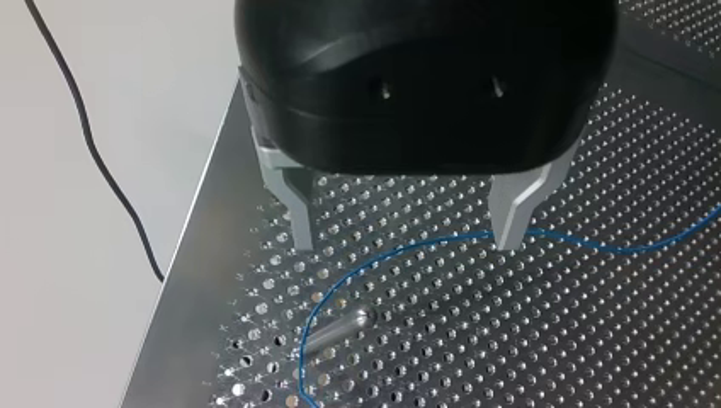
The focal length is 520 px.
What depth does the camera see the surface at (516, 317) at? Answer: I'd say 46.6 centimetres.
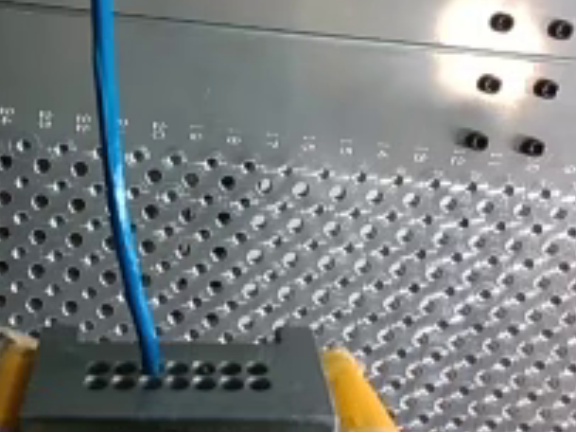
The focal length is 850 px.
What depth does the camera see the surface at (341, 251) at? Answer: I'd say 47.8 centimetres.
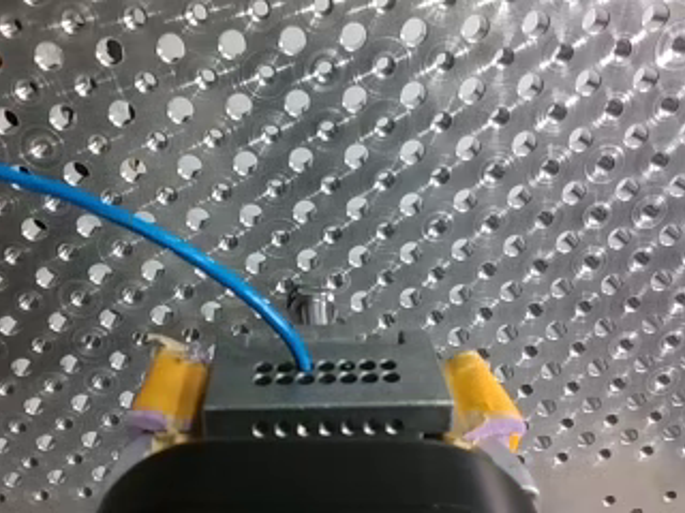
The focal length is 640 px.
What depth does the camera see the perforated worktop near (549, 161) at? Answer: I'd say 23.9 centimetres.
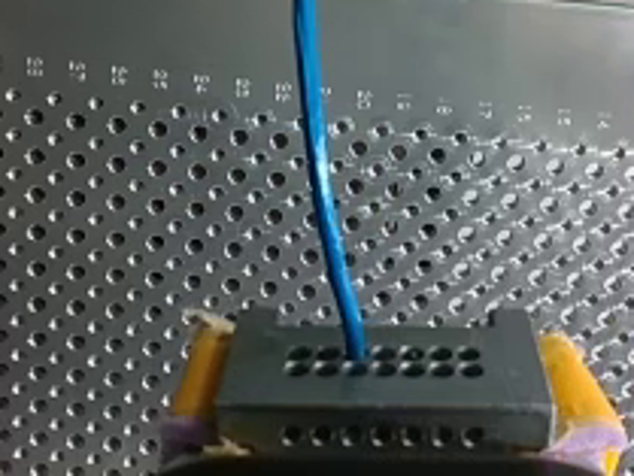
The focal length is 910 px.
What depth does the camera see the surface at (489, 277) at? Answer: I'd say 47.4 centimetres.
